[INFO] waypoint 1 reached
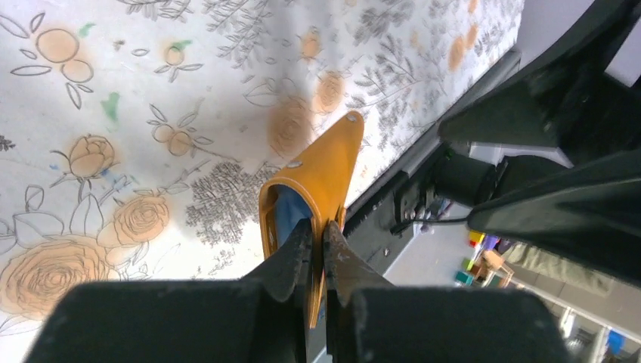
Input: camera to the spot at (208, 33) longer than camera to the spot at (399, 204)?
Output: no
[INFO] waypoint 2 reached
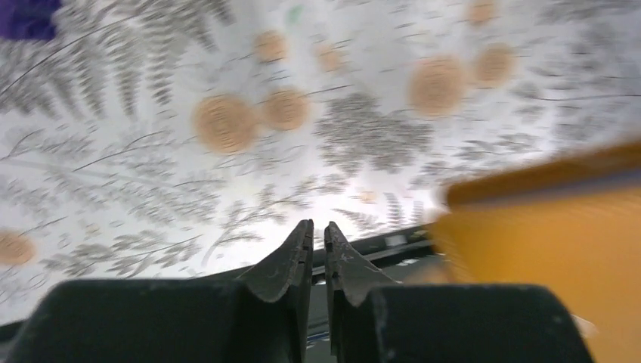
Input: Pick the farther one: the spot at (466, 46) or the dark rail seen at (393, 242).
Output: the dark rail seen at (393, 242)
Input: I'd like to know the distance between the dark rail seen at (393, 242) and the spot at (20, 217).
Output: 275 millimeters
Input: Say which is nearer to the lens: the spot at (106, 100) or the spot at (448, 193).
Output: the spot at (448, 193)
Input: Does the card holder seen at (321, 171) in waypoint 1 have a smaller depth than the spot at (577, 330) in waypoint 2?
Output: no
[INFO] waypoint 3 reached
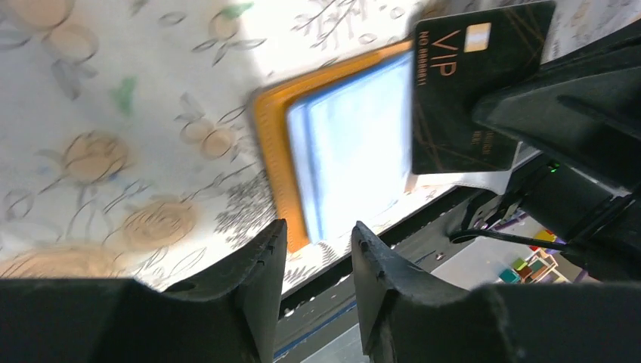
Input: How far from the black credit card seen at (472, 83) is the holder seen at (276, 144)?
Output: 93 millimeters
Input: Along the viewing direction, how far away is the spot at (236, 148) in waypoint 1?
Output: 193 millimeters
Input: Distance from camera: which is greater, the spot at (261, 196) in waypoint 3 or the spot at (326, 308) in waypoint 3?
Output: the spot at (326, 308) in waypoint 3
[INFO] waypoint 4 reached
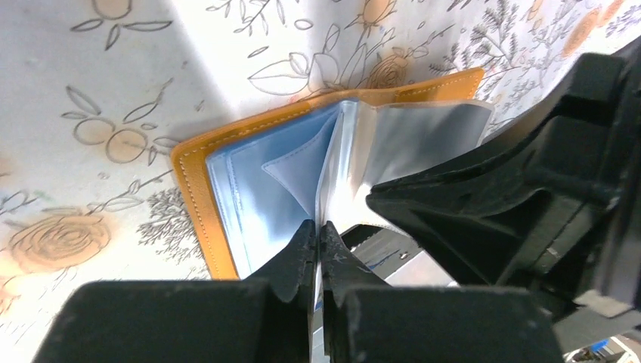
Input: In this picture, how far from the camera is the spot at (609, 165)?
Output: 71 millimeters
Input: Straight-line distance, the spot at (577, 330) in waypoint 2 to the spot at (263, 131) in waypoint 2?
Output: 205 millimeters
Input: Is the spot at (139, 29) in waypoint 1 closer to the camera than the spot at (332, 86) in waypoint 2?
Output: yes
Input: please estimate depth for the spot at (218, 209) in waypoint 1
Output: 198 millimeters
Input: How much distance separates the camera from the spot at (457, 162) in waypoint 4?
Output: 138 millimeters
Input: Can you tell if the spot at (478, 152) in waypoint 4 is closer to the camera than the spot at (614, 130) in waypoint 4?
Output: no
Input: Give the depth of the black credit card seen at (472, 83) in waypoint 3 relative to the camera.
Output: 147 millimeters
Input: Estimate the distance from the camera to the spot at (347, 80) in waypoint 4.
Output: 142 millimeters
